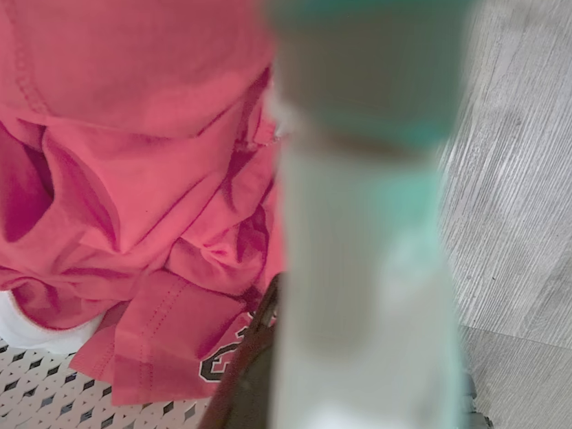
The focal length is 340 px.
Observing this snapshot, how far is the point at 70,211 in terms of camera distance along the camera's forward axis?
132mm

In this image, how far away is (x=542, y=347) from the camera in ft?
1.215

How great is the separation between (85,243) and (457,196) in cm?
34.1

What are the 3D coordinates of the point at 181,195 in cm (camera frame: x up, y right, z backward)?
(0.7, -4.1, -13.7)

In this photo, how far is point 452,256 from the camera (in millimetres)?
364

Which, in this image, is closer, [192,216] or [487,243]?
[192,216]

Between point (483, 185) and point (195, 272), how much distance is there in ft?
1.034

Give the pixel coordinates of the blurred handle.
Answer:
(359, 289)

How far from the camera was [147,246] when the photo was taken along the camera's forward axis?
0.490 feet

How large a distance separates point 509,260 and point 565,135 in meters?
0.138

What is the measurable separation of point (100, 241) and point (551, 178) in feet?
1.304

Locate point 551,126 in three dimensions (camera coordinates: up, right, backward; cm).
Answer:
(8.7, 26.1, -31.7)

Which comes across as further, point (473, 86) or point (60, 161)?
point (473, 86)

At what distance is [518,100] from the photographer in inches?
12.52

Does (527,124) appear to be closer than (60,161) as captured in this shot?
No

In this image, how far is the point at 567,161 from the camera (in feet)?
1.058

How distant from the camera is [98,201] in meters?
0.136

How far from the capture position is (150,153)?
0.125 meters
